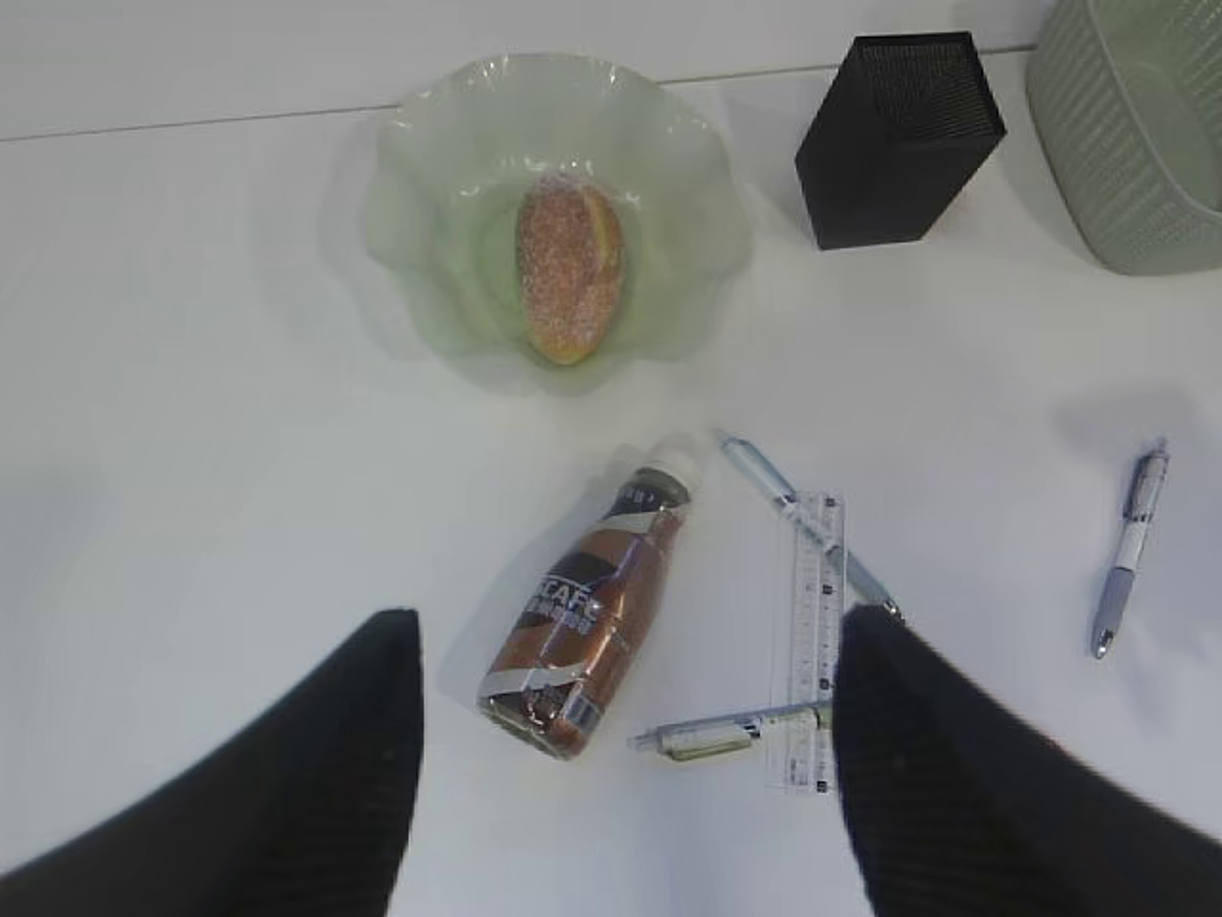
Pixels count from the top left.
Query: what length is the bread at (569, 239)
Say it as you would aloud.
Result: one hundred six millimetres
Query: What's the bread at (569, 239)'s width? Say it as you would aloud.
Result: fifty-eight millimetres
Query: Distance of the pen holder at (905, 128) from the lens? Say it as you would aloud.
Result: five hundred twelve millimetres
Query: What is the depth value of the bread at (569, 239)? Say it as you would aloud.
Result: five hundred nine millimetres
